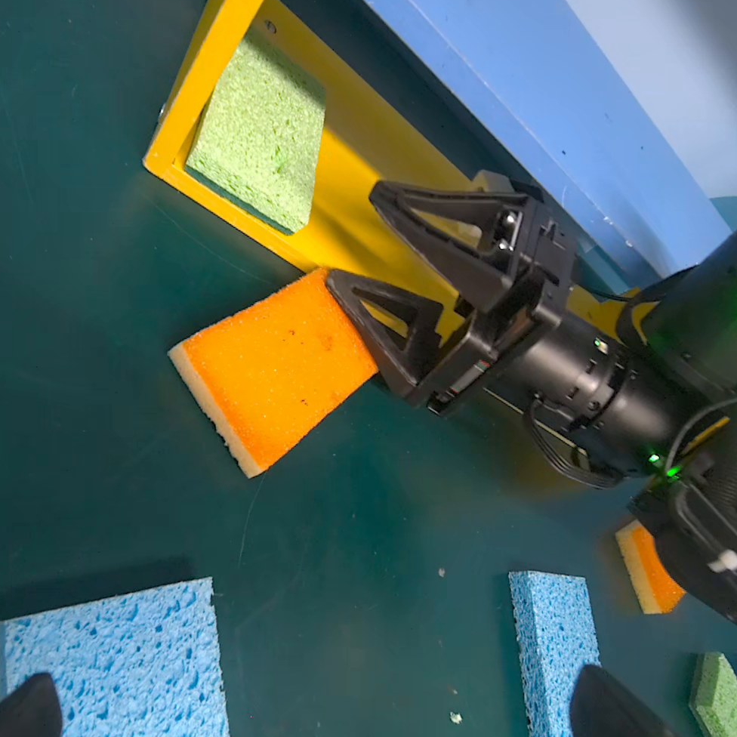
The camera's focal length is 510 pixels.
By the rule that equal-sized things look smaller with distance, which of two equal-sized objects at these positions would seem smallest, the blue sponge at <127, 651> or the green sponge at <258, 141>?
the green sponge
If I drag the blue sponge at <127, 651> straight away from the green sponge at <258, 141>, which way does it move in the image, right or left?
left
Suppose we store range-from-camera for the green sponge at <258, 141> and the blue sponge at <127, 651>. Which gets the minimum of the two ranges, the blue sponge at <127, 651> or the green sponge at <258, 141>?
the blue sponge
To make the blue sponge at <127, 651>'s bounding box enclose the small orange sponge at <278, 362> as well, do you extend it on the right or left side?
right
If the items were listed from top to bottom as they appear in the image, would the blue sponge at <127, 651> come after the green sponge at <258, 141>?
yes
